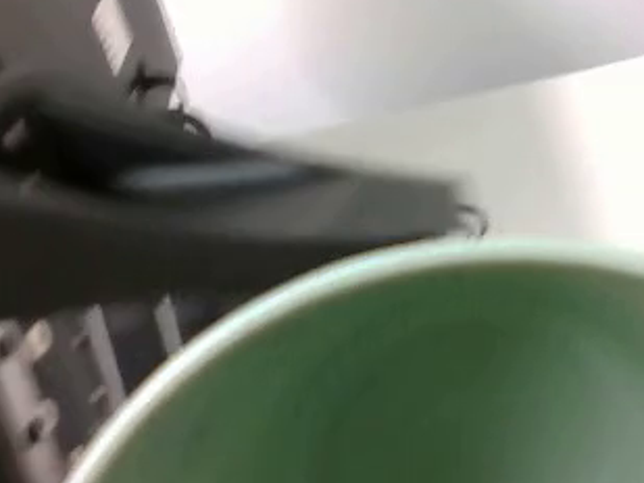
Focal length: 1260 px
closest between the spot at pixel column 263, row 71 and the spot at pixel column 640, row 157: The spot at pixel column 640, row 157
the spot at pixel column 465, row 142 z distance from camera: 77.7 cm
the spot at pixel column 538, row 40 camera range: 83.9 cm
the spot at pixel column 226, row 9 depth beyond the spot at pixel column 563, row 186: 12.9 cm
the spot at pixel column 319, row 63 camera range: 85.0 cm
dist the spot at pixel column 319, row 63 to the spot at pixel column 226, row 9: 7.3 cm
